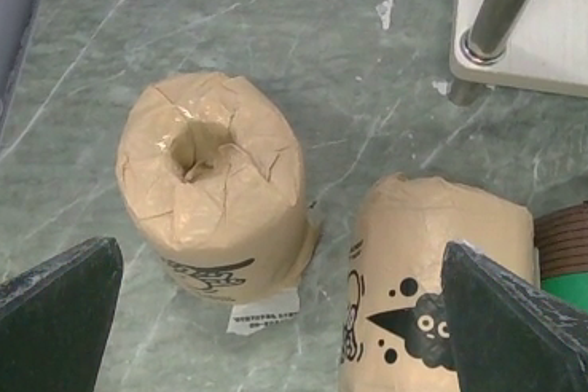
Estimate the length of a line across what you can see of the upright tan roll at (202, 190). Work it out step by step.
Real size ≈ 9.4 cm
Edge pixels: (126, 205), (302, 172)
Size in the image = √((302 − 126)² + (205 − 172)²) = 179 px
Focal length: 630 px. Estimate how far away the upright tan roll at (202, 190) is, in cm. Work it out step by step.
Depth = focal length × real size ÷ size in the image = 630 × 9.4 ÷ 179 = 33.1 cm
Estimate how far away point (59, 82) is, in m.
0.475
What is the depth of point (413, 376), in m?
0.308
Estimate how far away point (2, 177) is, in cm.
44.8
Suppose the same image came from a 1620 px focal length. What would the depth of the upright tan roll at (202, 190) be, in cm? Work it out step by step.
Depth = focal length × real size ÷ size in the image = 1620 × 9.4 ÷ 179 = 85.1 cm
